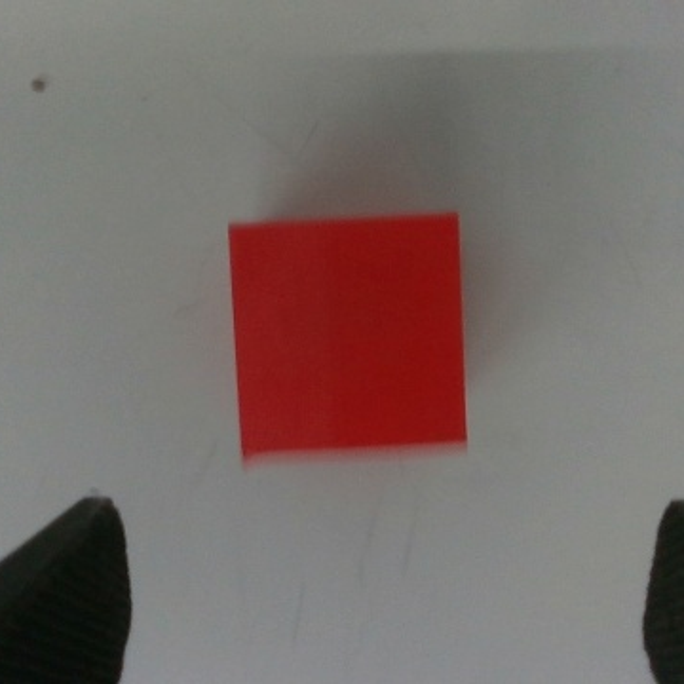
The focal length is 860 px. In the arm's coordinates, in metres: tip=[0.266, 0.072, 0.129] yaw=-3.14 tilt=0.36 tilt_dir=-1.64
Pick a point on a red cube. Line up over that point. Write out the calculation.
Red cube: pixel (348, 337)
Spot straight below the gripper: (348, 465)
Error right in the picture ≈ -0.002 m
Error up in the picture ≈ 0.034 m
Picture right, in the arm's axes = (cos(yaw), sin(yaw)) = (cos(-3.14), sin(-3.14)) = (-1.000, -0.002)
Picture up, in the arm's axes = (-sin(yaw), cos(yaw)) = (0.002, -1.000)
Move = error right × picture right + error up × picture up = -0.002 × (-1.000, -0.002) + 0.034 × (0.002, -1.000) = (0.002, -0.034) m
Goal = tip + move = (0.266, 0.072) + (0.002, -0.034) = (0.268, 0.038) m
Distance to move = √(0.002² + (-0.034)²) = 0.034 m
Already lined up (within 0.02 m)? 0.034 ≥ 0.02, so no
